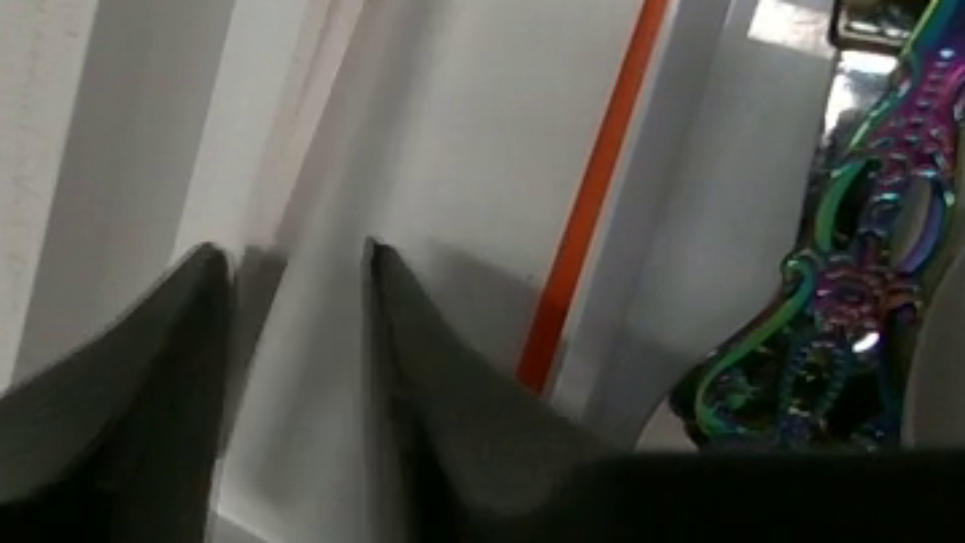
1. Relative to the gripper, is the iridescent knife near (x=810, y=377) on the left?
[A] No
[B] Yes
[A] No
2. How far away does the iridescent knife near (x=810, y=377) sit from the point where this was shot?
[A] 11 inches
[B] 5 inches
[B] 5 inches
